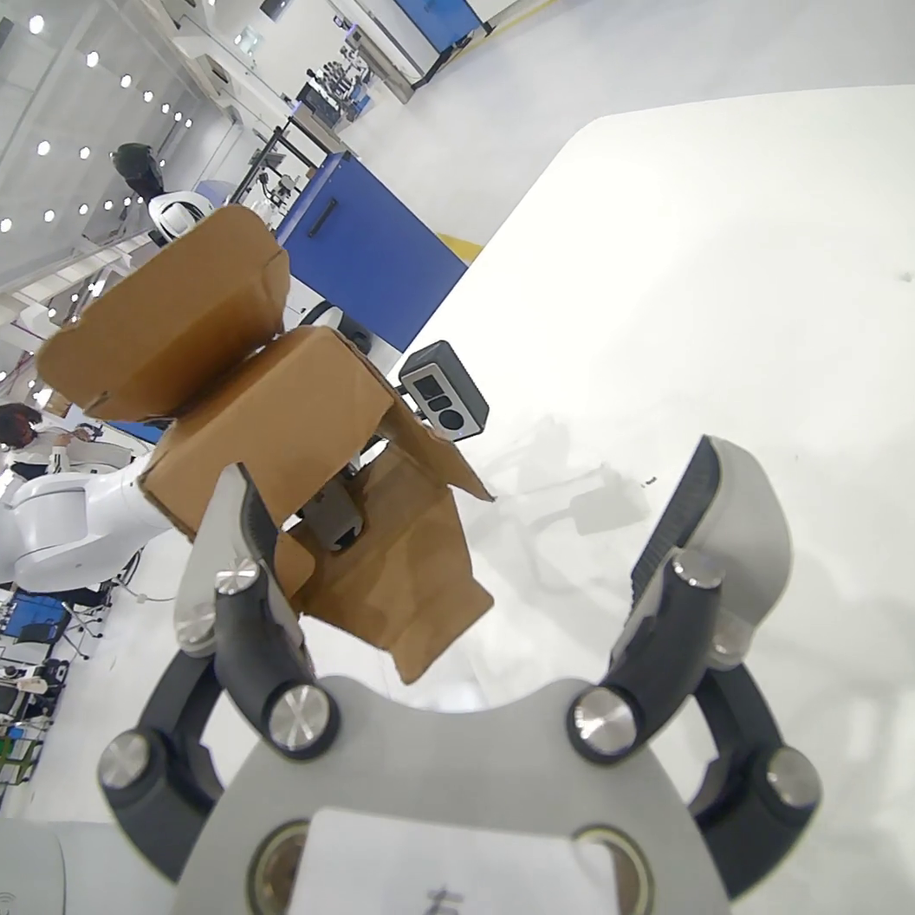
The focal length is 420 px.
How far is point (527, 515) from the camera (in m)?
0.38
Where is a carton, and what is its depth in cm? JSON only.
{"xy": [183, 341], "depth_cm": 12.9}
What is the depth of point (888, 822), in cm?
16.4
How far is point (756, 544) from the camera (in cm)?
7.6
